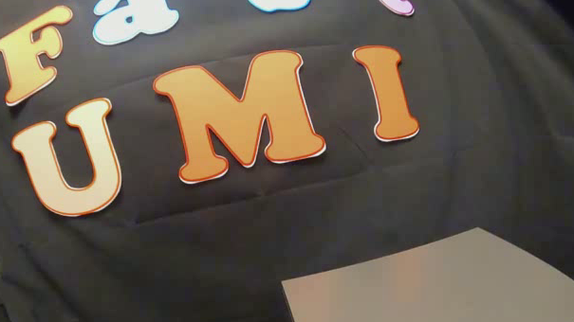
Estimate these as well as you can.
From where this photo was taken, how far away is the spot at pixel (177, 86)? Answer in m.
Approx. 0.691 m
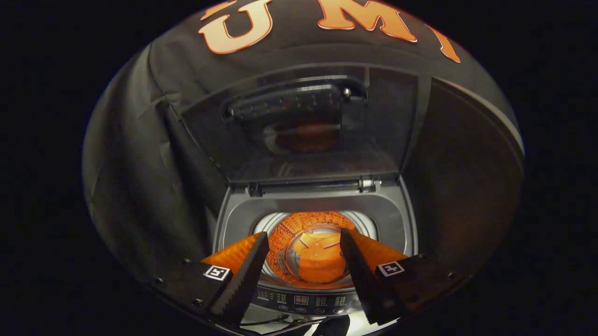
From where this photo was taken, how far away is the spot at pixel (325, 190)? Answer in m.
Approx. 0.301 m
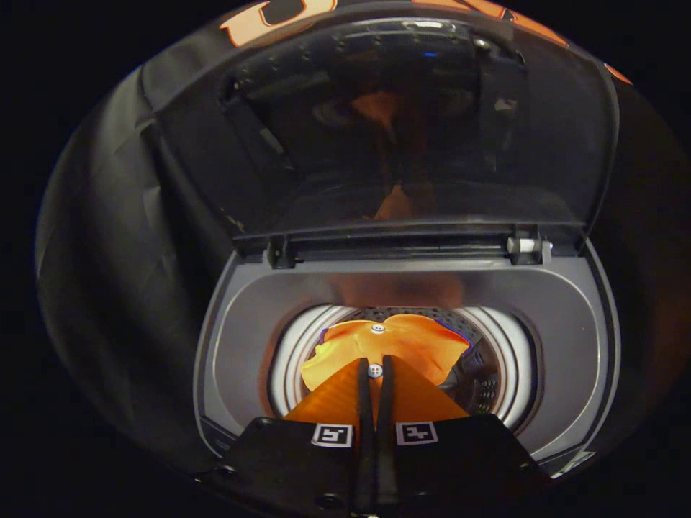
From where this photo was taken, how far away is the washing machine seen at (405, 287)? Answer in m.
Approx. 0.208 m
